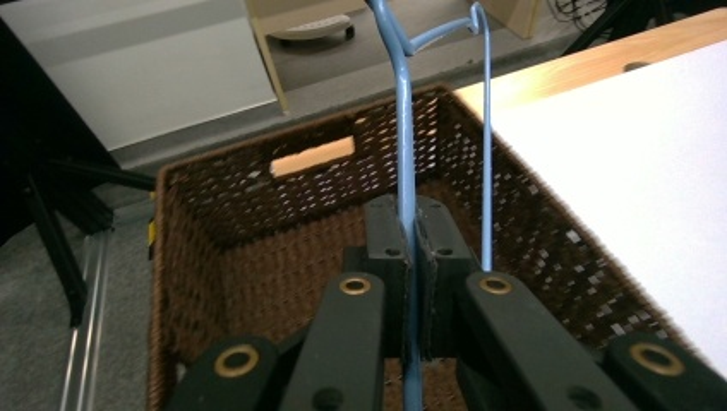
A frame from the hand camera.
**At what distance from the camera does the spot at pixel (275, 48) appear? [millimetres] A rough figure will do.**
1836 mm

**What's the range from the camera to the basket at pixel (225, 225)? [millimetres] A rough figure will do.**
365 mm

**Tell me: the spot at pixel (707, 232) or the spot at pixel (357, 321), which is nearer the camera?**
the spot at pixel (357, 321)

**Quick one: depth of the spot at pixel (42, 254)? [millimetres] A rough figure will do.**
1222 mm

**Who's farther from the camera here, the spot at pixel (48, 86) or the spot at pixel (434, 271)?**
the spot at pixel (48, 86)

**depth of the spot at pixel (112, 319)
[millimetres] A rough figure will do.**
1050 mm

